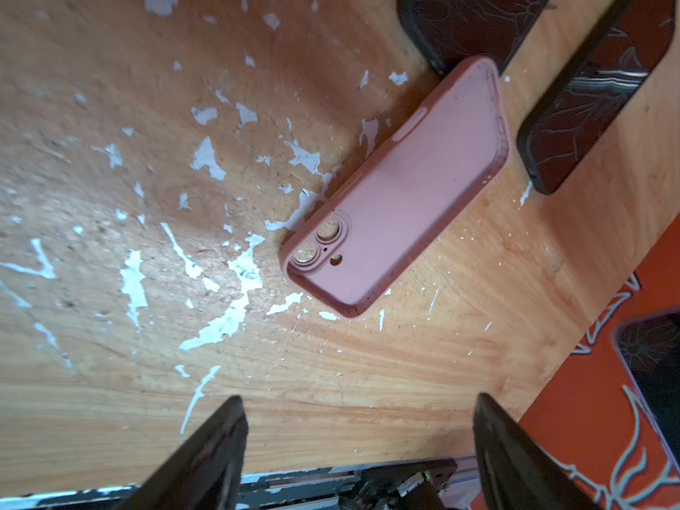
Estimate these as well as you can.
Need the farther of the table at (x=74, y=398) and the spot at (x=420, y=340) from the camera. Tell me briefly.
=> The spot at (x=420, y=340) is the farther one.
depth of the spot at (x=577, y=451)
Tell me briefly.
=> Maybe 483 mm.
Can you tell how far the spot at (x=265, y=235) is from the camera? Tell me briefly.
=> About 151 mm.
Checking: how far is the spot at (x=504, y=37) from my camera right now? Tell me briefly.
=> It's roughly 147 mm from the lens.
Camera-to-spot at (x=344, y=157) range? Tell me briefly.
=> Around 150 mm.
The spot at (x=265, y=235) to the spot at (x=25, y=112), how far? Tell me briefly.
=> 90 mm
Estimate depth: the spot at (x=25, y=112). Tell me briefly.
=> 98 mm.
